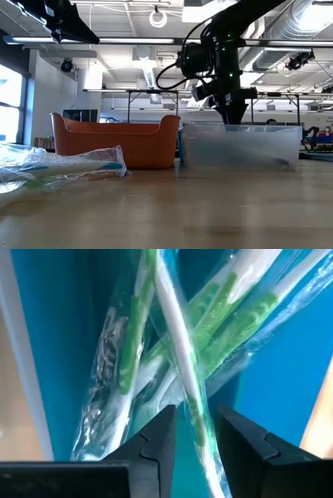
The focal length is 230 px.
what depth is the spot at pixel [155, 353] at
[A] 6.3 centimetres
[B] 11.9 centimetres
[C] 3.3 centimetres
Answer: [B] 11.9 centimetres
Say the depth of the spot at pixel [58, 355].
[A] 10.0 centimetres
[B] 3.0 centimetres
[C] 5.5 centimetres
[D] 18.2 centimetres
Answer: [A] 10.0 centimetres
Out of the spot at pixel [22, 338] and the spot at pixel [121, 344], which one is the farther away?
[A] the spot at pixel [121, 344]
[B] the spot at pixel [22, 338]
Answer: [A] the spot at pixel [121, 344]
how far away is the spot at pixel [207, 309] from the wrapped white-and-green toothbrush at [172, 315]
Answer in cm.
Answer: 1.8 centimetres.
